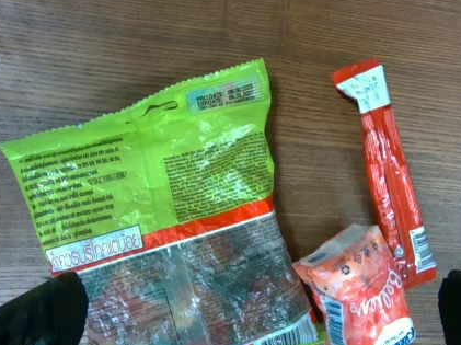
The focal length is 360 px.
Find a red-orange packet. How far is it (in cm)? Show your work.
Pixel: (359, 78)
Opposite edges: (355, 64), (424, 281)
Size in the image = sqrt((424 - 355)^2 + (281 - 64)^2) = 228 px
Real size: about 15.1 cm
Distance from the camera = focal length * real size / size in the image = 360 * 15.1 / 228 = 23.8 cm
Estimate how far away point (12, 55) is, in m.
0.200
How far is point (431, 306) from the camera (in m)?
0.245
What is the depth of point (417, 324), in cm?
24.3
